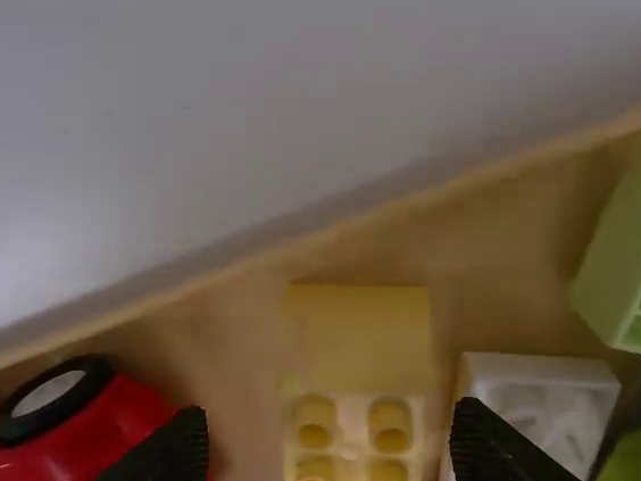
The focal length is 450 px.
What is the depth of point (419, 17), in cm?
8.5
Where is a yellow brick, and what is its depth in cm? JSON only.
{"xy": [358, 342], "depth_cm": 10.0}
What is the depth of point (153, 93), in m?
0.095
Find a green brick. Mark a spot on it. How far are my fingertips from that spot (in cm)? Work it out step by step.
Where the fingertips would meet: at (330, 426), depth ≈ 9.5 cm
Green brick: at (637, 256), depth ≈ 8.1 cm
Forward = object depth - fingertip depth = 8.1 - 9.5 = -1.4 cm
Right of the fingertips ≈ 5.7 cm
Down from the fingertips ≈ -3.6 cm
Distance = √(forward² + right² + down²) = √((-1.4)² + 5.7² + (-3.6)²) = 6.9 cm
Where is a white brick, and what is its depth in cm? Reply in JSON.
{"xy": [540, 411], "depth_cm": 10.5}
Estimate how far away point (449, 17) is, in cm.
8.5
